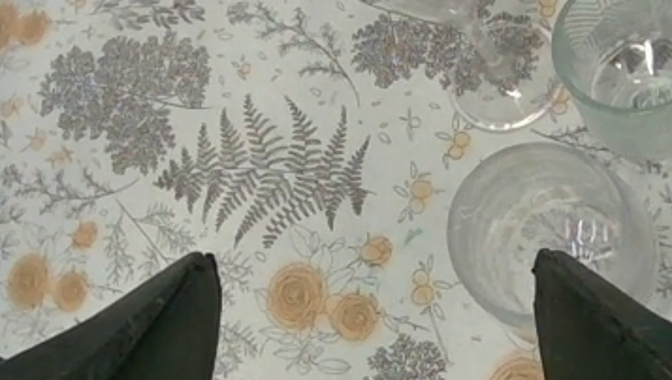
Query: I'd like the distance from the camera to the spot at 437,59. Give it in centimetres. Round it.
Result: 49 centimetres.
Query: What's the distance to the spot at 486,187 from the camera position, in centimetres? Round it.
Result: 27 centimetres.
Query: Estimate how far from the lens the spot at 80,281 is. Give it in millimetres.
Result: 565 millimetres.
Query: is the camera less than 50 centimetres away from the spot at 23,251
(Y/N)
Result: N.
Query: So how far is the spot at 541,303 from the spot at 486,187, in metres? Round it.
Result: 0.13 metres.
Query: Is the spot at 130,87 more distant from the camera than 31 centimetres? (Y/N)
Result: Y.
